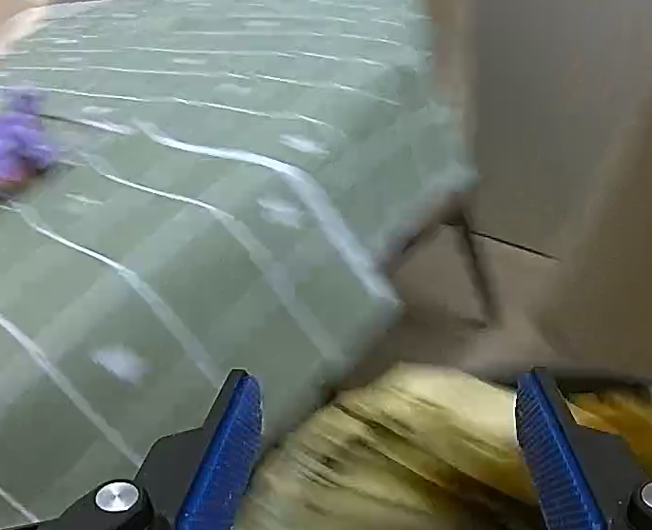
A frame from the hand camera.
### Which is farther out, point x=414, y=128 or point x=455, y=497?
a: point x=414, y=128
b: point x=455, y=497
a

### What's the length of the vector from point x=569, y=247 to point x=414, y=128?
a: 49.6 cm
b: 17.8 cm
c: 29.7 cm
b

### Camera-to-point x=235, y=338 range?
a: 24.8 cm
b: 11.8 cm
a

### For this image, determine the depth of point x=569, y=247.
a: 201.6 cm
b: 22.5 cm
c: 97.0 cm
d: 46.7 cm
d

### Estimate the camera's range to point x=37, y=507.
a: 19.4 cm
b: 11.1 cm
a

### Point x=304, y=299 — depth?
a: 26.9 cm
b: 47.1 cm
a

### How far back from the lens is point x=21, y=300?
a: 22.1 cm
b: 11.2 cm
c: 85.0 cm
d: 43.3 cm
a

